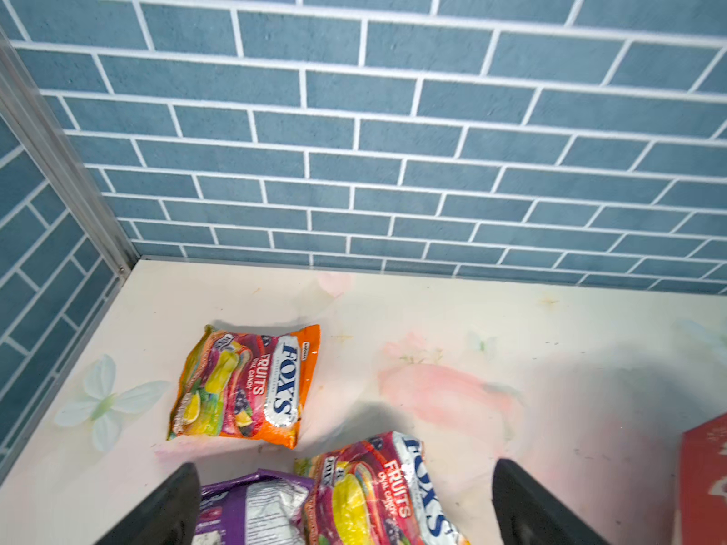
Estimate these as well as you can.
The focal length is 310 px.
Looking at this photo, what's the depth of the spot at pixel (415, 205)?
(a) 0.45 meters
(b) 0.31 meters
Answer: (a)
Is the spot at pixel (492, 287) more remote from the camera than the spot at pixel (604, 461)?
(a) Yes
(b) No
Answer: (a)
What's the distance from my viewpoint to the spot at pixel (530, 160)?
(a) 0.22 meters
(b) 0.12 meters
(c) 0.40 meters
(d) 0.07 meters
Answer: (c)
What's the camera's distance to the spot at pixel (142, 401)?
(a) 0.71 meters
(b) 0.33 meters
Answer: (b)
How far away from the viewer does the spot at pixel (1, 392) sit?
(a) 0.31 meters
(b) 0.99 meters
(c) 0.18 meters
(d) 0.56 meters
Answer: (a)
